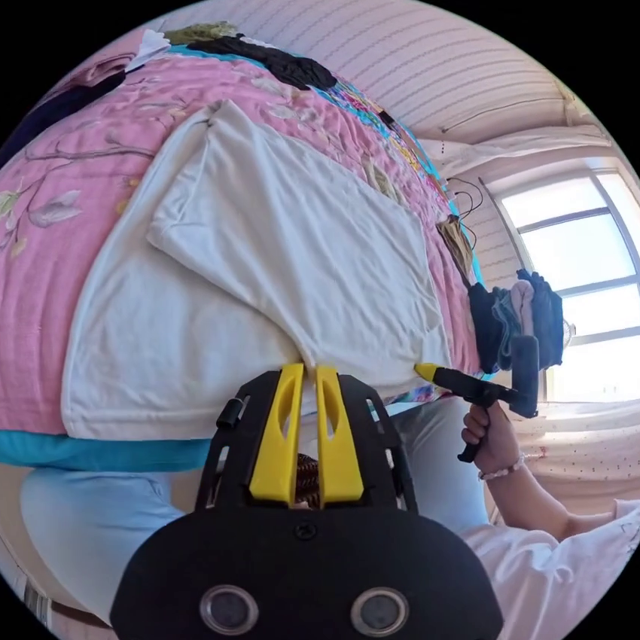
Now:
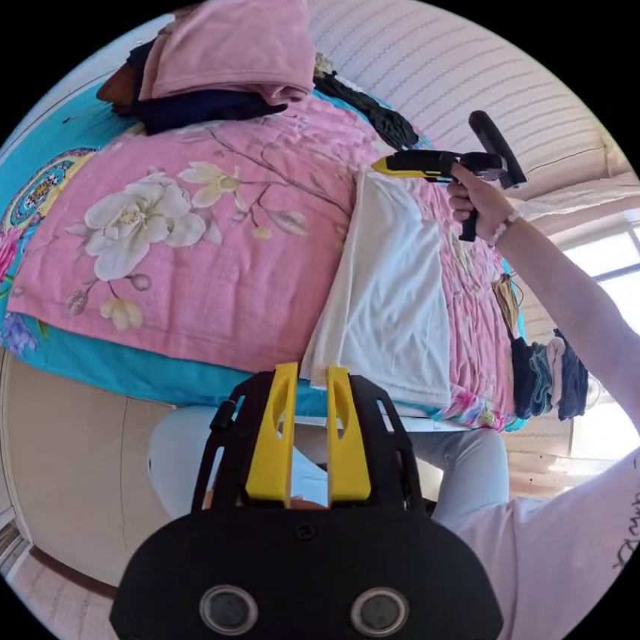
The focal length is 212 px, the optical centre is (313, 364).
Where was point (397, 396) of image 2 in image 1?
hidden
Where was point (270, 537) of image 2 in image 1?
on the gripper
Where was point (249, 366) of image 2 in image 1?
[31, 427]
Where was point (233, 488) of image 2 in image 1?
on the gripper
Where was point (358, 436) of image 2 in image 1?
moved
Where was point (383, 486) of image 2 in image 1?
on the gripper
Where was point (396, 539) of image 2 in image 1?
on the gripper
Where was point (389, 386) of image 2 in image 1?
hidden
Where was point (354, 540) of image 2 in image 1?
on the gripper
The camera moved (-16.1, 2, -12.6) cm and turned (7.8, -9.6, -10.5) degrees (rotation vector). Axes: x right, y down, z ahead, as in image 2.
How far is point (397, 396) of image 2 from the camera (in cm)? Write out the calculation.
In image 1: hidden, so can't triangulate
Depth by eye: about 30.8 cm
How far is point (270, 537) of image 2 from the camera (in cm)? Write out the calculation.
In image 1: it moves with the camera, so can't triangulate
Depth by eye: about 4.4 cm
